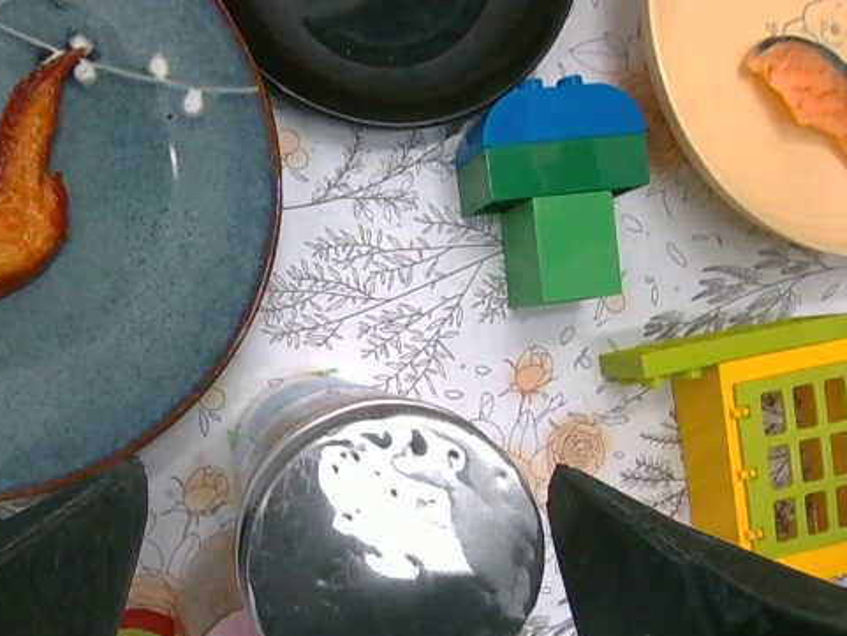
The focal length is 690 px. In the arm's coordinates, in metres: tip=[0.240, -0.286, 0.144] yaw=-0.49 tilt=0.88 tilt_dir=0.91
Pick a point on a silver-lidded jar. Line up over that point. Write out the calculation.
Silver-lidded jar: at (390, 543)
Going straight down, the gripper lands at: (347, 484)
Error right in the image ≈ 0.003 m
Error up in the image ≈ -0.008 m
Image right, in the arm's axes = (cos(yaw), sin(yaw)) = (cos(-0.49), sin(-0.49)) = (0.882, -0.471)
Image up, in the arm's axes = (-sin(yaw), cos(yaw)) = (0.471, 0.882)
Move = error right × image right + error up × image up = 0.003 × (0.882, -0.471) + (-0.008) × (0.471, 0.882) = (-0.001, -0.008) m
Target = tip + move = (0.240, -0.286) + (-0.001, -0.008) = (0.239, -0.294) m
Distance to move = √((-0.001)² + (-0.008)²) = 0.008 m
Lined up to begin with (within 0.02 m)? 0.008 < 0.02, so yes
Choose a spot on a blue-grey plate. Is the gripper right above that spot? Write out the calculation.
Blue-grey plate: at (13, 395)
Going straight down, the gripper lands at: (347, 484)
Error right in the image ≈ -0.097 m
Error up in the image ≈ 0.018 m
Image right, in the arm's axes = (cos(yaw), sin(yaw)) = (cos(-0.49), sin(-0.49)) = (0.882, -0.471)
Image up, in the arm's axes = (-sin(yaw), cos(yaw)) = (0.471, 0.882)
Move = error right × image right + error up × image up = -0.097 × (0.882, -0.471) + 0.018 × (0.471, 0.882) = (-0.077, 0.062) m
Target = tip + move = (0.240, -0.286) + (-0.077, 0.062) = (0.163, -0.224) m
Distance to move = √((-0.077)² + 0.062²) = 0.099 m
Lined up (within 0.02 m)? 0.099 ≥ 0.02, so no
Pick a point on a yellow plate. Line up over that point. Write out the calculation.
Yellow plate: at (777, 170)
Going straight down, the gripper lands at: (347, 484)
Error right in the image ≈ 0.209 m
Error up in the image ≈ 0.117 m
Image right, in the arm's axes = (cos(yaw), sin(yaw)) = (cos(-0.49), sin(-0.49)) = (0.882, -0.471)
Image up, in the arm's axes = (-sin(yaw), cos(yaw)) = (0.471, 0.882)
Move = error right × image right + error up × image up = 0.209 × (0.882, -0.471) + 0.117 × (0.471, 0.882) = (0.239, 0.005) m
Target = tip + move = (0.240, -0.286) + (0.239, 0.005) = (0.479, -0.281) m
Distance to move = √(0.239² + 0.005²) = 0.239 m
Lined up to begin with (within 0.02 m)? 0.239 ≥ 0.02, so no
